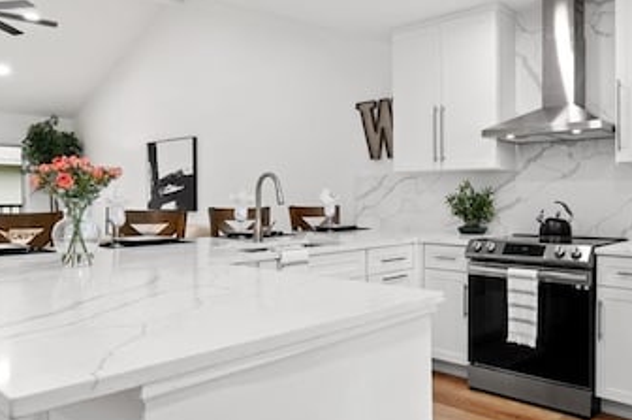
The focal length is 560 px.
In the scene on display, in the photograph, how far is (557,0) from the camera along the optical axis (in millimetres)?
3192

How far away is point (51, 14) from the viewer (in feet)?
24.0

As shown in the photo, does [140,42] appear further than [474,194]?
Yes

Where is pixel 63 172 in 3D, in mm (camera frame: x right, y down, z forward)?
(-856, -138, 2137)

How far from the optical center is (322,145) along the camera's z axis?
200 inches

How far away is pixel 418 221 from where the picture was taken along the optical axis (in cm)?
430

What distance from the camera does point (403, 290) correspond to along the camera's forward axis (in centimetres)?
155

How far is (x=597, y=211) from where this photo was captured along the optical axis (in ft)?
10.7

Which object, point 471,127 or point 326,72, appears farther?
point 326,72

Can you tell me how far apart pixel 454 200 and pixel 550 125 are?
0.97 m

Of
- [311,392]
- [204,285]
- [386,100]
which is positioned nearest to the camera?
[311,392]

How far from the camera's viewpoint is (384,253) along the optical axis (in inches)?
136

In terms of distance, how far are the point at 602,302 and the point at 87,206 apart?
240 cm

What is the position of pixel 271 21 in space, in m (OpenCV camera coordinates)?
(-0.40, -1.86, 5.62)

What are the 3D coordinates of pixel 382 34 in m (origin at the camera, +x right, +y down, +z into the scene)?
(0.54, -1.38, 4.33)

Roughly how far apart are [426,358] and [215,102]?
5.40m

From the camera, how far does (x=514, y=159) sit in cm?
365

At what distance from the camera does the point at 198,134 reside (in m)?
6.81

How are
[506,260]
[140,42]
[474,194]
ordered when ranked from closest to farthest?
[506,260]
[474,194]
[140,42]

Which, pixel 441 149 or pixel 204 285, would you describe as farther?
pixel 441 149

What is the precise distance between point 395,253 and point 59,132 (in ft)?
24.8

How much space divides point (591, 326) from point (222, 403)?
2296mm

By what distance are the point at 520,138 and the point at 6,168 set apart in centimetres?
859
